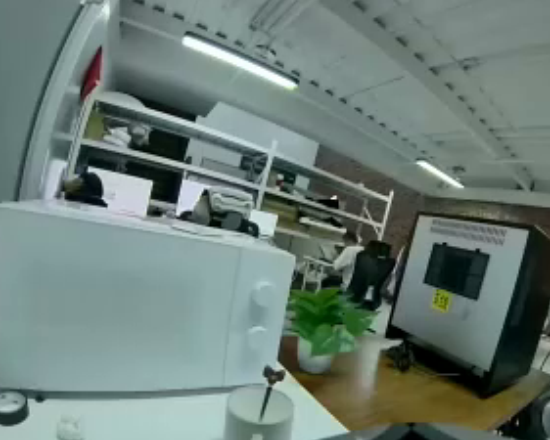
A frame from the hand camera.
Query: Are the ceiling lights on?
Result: Yes, the ceiling lights are on.
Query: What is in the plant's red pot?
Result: The pot is white, not red, and it holds a plant with green leaves.
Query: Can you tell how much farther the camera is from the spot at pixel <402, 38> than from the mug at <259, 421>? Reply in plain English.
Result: Close to 211.2cm.
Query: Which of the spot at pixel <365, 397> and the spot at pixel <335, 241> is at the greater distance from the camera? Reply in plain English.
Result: The spot at pixel <335, 241>, by depth.
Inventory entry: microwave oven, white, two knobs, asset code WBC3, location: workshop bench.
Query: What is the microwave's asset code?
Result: WBC3
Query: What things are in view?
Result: A white appliance with two knobs, a potted plant, a white cup with a stick in it, a black-and-silver box, shelves and a seated person are in view.
